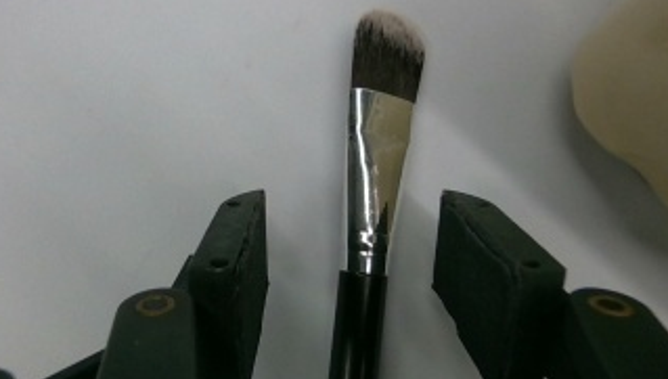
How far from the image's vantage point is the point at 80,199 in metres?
0.118

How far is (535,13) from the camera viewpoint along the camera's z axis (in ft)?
0.424

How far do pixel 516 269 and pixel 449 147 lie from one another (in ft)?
0.192

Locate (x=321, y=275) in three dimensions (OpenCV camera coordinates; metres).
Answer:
(-0.003, 0.022, 0.116)

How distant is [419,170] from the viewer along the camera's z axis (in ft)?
0.398

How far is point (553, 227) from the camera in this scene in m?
0.120

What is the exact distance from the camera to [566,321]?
6.6cm

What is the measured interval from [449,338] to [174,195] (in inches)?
3.13

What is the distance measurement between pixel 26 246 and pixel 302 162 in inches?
3.00

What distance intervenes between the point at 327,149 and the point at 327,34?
33mm

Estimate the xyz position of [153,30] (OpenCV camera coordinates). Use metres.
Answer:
(-0.051, -0.045, 0.126)

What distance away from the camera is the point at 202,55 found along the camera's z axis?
125 millimetres

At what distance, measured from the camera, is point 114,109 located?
12.2 cm

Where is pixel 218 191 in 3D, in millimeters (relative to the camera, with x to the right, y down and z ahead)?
(-31, 1, 119)

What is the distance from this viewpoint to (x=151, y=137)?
0.121m

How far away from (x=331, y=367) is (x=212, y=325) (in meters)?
0.037

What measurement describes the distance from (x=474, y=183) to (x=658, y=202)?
0.157ft

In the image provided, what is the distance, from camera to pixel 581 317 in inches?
2.48
